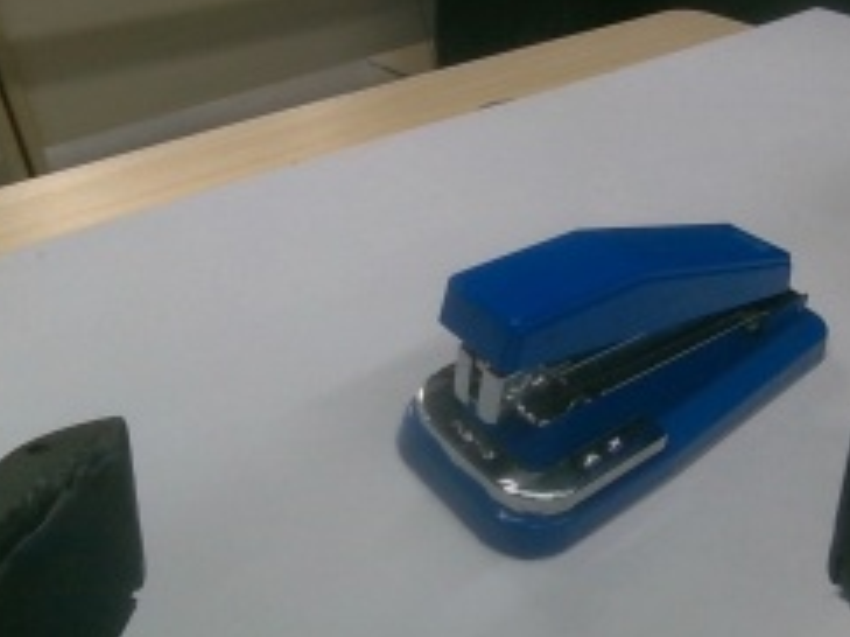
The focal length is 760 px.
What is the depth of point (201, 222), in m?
0.291
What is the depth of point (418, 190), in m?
0.310
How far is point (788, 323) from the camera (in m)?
0.226
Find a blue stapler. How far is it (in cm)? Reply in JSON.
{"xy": [638, 330], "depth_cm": 17.9}
